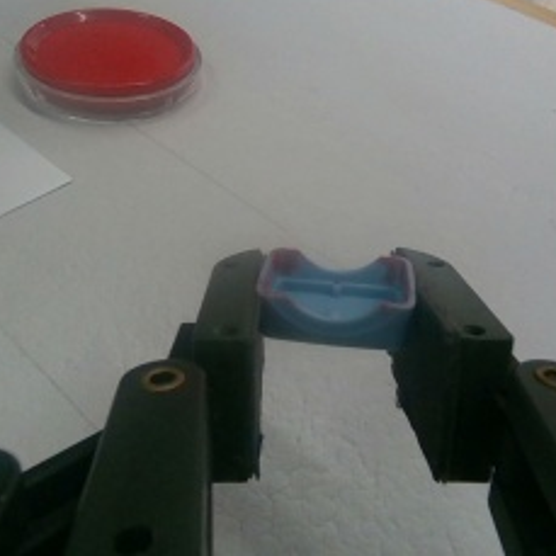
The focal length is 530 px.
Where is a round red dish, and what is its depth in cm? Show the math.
Position in the image: (108, 61)
Edges: (18, 64), (197, 64)
Size in pixels = 197 - 18 = 179 px
True size ≈ 7.4 cm
Depth = focal length · true size / size in pixels = 530 · 7.4 / 179 = 21.9 cm
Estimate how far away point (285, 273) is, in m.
0.082
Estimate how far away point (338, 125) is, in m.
0.243
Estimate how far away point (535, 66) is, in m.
0.312
